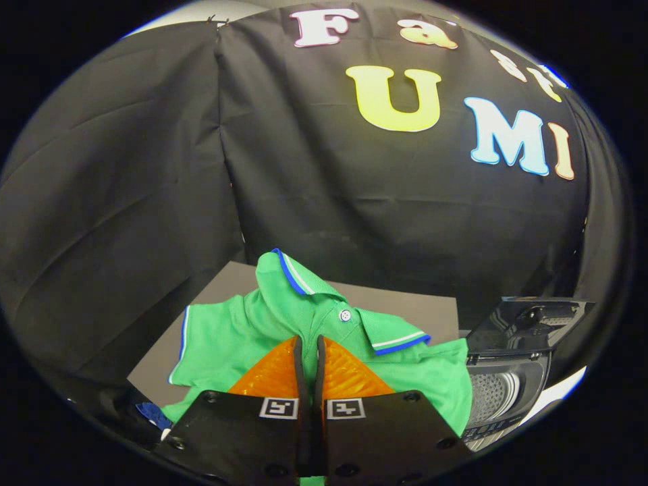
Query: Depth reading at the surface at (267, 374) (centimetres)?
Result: About 8.7cm.
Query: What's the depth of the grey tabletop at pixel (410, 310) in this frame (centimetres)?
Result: About 26.1cm.
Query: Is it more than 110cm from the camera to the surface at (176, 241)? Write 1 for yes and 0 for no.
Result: 0
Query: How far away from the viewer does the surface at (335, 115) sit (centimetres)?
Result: About 59.7cm.
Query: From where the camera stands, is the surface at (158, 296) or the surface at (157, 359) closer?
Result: The surface at (157, 359).
